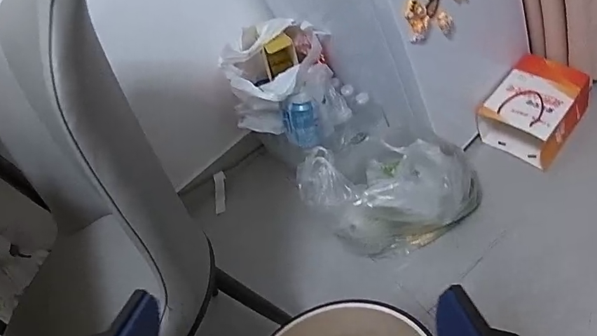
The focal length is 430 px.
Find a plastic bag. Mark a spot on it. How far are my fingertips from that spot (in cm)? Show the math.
Where the fingertips would meet: at (299, 295), depth ≈ 12.9 cm
Plastic bag: at (387, 193), depth ≈ 84.6 cm
Ahead = object depth - fingertip depth = 84.6 - 12.9 = 71.7 cm
Right of the fingertips ≈ 18.1 cm
Down from the fingertips ≈ -0.3 cm
Straight-line distance = √(ahead² + right² + down²) = √(71.7² + 18.1² + (-0.3)²) = 73.9 cm
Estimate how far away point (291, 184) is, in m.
1.254
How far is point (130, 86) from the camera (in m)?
1.102
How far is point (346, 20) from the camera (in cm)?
88.5
